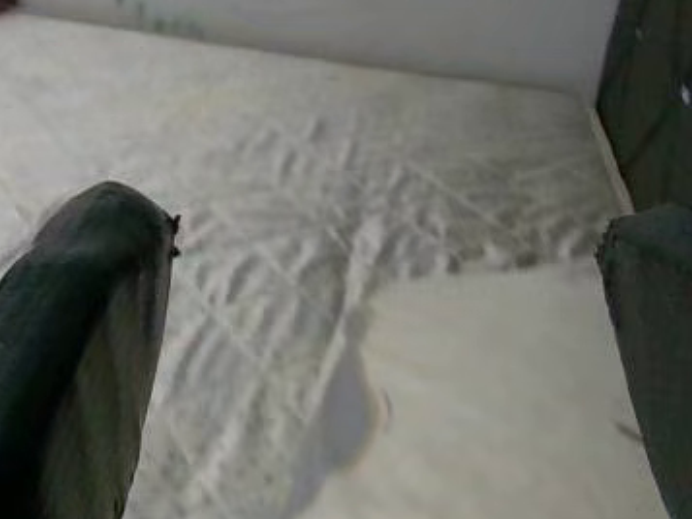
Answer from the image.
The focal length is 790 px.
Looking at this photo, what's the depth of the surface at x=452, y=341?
49.7 centimetres
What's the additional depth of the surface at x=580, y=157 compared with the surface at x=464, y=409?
65.7 centimetres
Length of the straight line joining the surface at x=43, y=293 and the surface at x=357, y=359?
45.7 centimetres
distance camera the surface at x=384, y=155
104.2 centimetres
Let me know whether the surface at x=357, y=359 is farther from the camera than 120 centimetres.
no
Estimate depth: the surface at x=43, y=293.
7.0 centimetres
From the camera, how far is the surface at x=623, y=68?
113.0 centimetres
